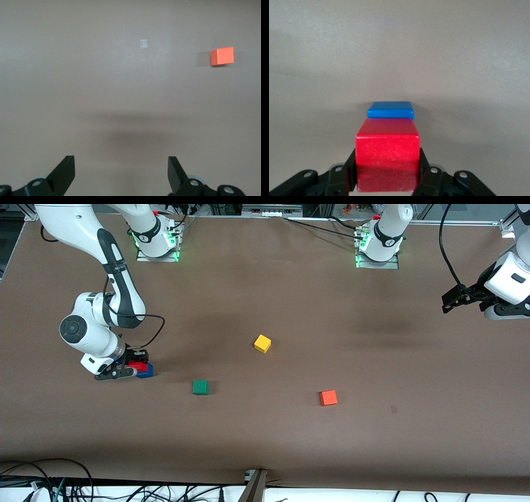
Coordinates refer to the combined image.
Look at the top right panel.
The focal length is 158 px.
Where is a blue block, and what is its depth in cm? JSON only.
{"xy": [390, 110], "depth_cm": 16.8}
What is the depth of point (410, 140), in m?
0.13
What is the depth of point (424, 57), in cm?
20.3
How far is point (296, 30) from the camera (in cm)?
19.5
